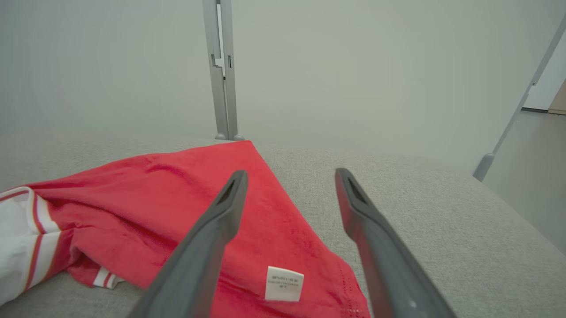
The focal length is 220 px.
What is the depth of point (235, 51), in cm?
65.6
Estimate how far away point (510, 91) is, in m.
0.68
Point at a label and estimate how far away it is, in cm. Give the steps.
Location: (284, 283)
Endpoints: (266, 283), (302, 286)
Size in the image = sqrt((302 - 266)**2 + (286 - 283)**2) = 36 px
Actual size ~ 2.6 cm
Distance = focal length * actual size / size in the image = 220 * 2.6 / 36 = 15.9 cm
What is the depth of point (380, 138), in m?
0.77
